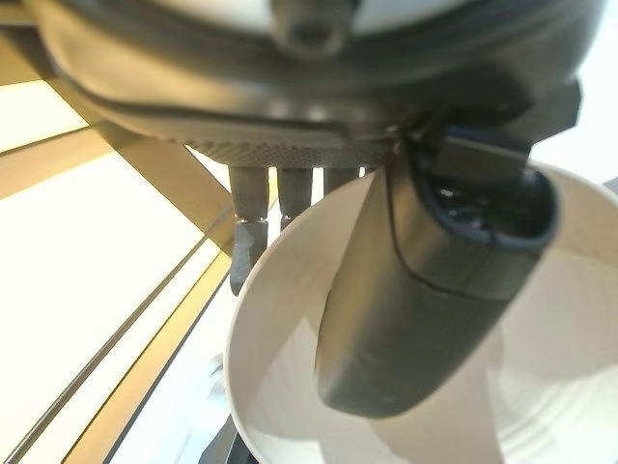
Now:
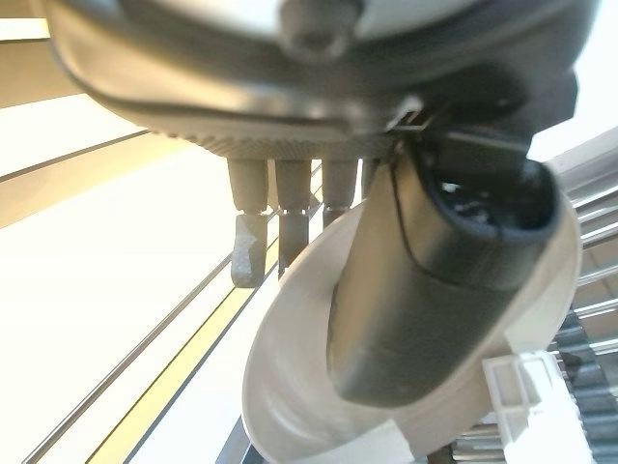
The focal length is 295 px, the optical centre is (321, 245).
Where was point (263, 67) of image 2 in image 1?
on the gripper
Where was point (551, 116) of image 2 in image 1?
on the gripper
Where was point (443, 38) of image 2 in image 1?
on the gripper
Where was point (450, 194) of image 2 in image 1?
on the gripper
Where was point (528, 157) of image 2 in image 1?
on the gripper
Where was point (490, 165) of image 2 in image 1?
on the gripper
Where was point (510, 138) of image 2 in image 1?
on the gripper
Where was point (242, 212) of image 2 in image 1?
moved
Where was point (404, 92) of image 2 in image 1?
on the gripper
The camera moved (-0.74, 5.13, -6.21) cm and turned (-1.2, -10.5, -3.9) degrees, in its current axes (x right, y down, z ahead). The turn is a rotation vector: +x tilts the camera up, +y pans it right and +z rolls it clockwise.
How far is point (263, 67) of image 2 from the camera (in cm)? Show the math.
Same point in image 1: it moves with the camera, so can't triangulate
Depth by eye ≈ 4.9 cm
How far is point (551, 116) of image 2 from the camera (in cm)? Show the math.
Same point in image 1: it moves with the camera, so can't triangulate
Depth by eye ≈ 5.3 cm
